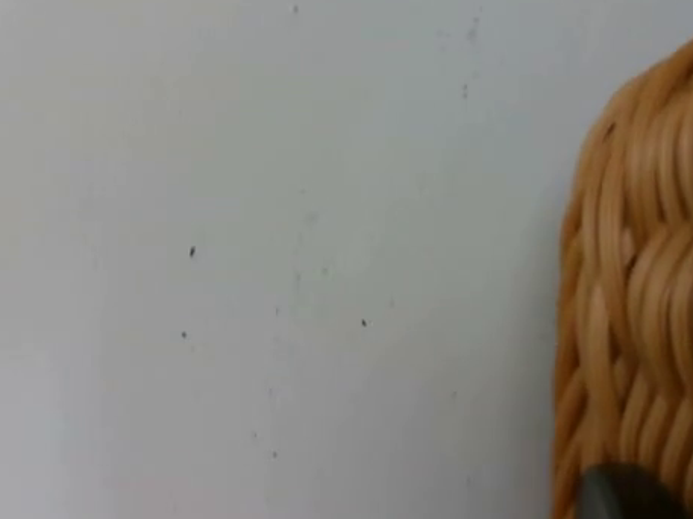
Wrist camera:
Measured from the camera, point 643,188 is 0.13 metres away.
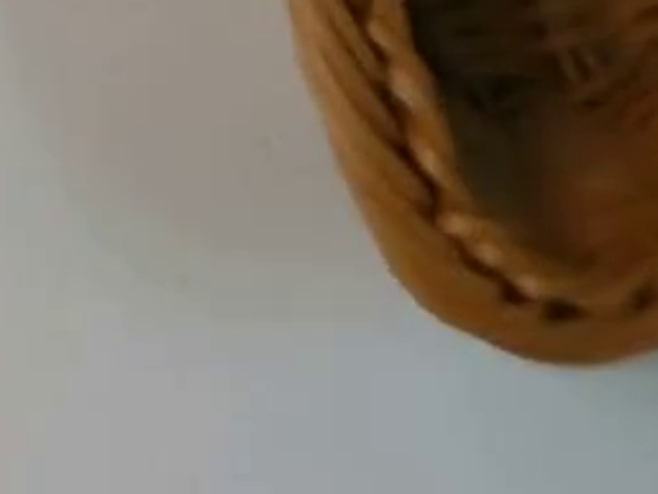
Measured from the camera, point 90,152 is 0.25 metres away.
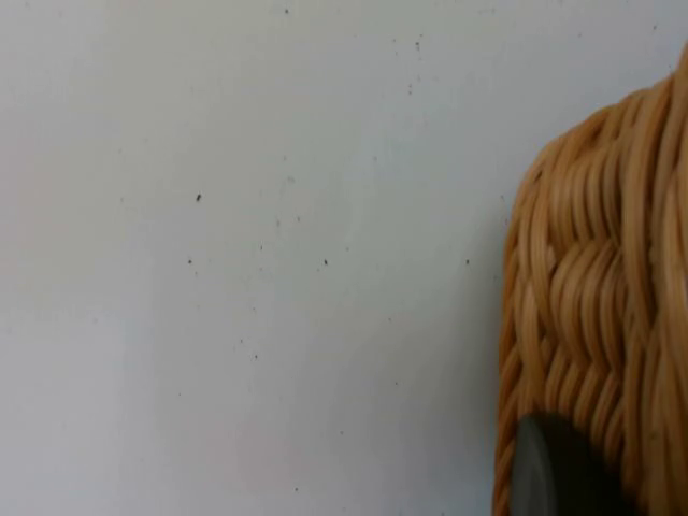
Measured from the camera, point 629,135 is 0.11 metres away.
